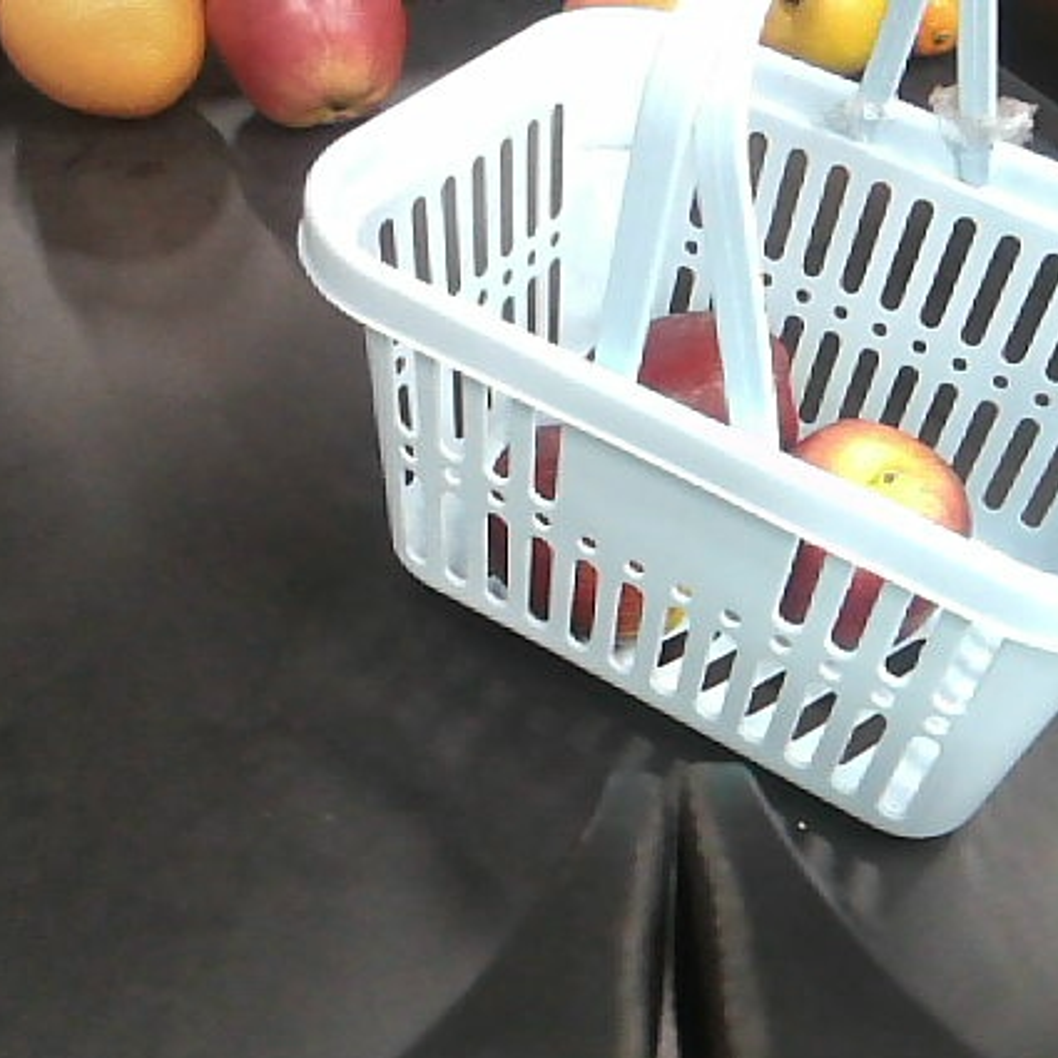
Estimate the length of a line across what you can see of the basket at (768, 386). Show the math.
Real span ≈ 23.0 cm
Endpoints: (533, 640), (997, 140)
Span in pixels = √((997 - 533)² + (640 - 140)²) = 682 px
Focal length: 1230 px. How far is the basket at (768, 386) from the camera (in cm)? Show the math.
Distance from the camera = focal length · real span / span in pixels = 1230 · 23.0 / 682 = 41.5 cm
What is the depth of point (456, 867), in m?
0.375
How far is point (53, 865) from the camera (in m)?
0.358
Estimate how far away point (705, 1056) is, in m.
0.085
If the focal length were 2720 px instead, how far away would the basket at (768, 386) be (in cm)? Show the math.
Distance from the camera = focal length · real span / span in pixels = 2720 · 23.0 / 682 = 91.7 cm
